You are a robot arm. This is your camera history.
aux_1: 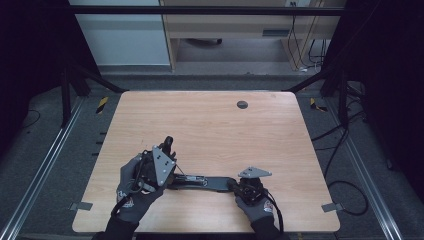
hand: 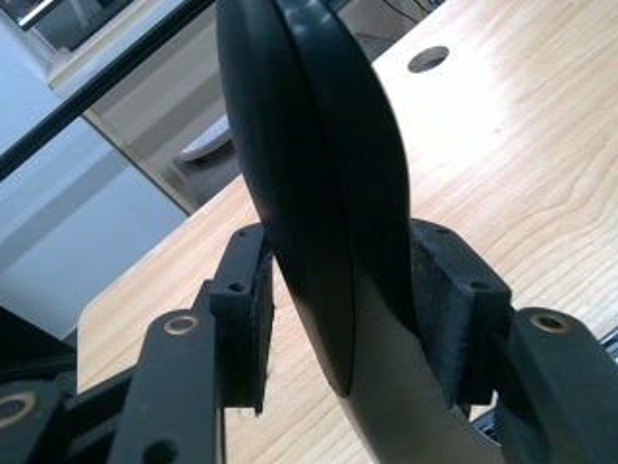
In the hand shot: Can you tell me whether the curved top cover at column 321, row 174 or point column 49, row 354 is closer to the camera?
The curved top cover at column 321, row 174
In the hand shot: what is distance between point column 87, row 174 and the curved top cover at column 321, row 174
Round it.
57 in
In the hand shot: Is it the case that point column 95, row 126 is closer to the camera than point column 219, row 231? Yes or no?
No
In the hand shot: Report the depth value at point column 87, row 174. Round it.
52 in
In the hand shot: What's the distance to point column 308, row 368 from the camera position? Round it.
13 in
